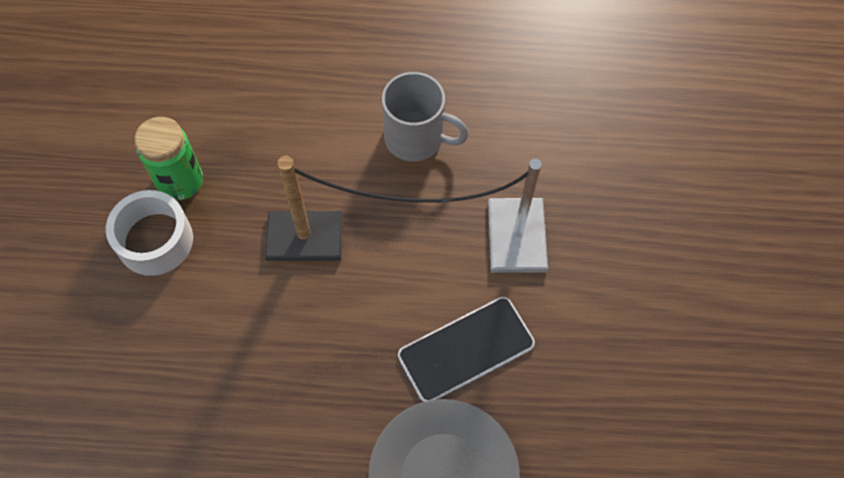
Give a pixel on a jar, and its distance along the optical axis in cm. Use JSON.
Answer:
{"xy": [168, 157], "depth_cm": 106.3}

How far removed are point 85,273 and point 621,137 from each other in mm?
718

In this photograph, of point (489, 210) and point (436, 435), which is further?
point (489, 210)

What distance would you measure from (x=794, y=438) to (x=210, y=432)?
679 millimetres

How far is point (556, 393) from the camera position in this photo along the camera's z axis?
1.06 m

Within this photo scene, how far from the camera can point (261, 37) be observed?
1266mm

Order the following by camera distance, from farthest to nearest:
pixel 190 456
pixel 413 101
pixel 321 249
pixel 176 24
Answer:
1. pixel 176 24
2. pixel 413 101
3. pixel 321 249
4. pixel 190 456

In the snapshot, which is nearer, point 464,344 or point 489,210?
point 464,344

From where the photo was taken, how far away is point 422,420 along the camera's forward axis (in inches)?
40.57

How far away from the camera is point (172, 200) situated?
1.10m

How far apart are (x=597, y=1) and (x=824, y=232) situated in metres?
0.45

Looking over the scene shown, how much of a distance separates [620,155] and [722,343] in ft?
0.92

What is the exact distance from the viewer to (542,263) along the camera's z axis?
3.644 ft

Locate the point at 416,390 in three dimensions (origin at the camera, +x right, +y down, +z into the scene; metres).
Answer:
(-0.006, 0.179, 1.052)

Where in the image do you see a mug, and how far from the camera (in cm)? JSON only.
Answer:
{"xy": [416, 106], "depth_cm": 120.1}

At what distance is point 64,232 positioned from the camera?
3.732ft

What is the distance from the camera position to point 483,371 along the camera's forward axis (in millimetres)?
1059

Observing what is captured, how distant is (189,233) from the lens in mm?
1119

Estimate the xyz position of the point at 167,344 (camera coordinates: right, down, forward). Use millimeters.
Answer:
(-307, 127, 1078)
